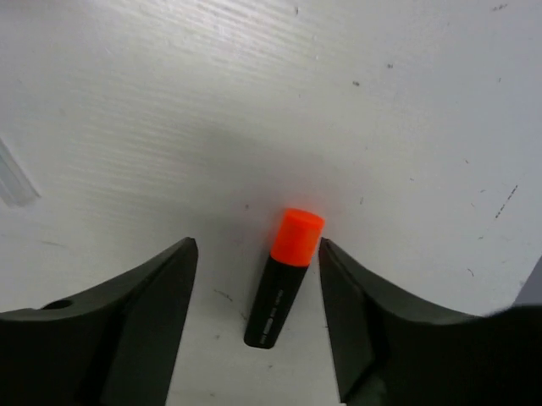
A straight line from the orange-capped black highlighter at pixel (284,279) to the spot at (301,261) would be 1.6 cm long.
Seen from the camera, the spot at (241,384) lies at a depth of 25.9 cm.
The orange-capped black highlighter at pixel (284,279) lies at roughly 21.3 cm from the camera.
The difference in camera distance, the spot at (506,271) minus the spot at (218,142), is 6.2 cm.
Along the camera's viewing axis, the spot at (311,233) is 20.5 cm out.
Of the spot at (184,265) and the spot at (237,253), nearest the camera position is the spot at (184,265).
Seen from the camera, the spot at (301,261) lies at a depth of 21.0 cm.
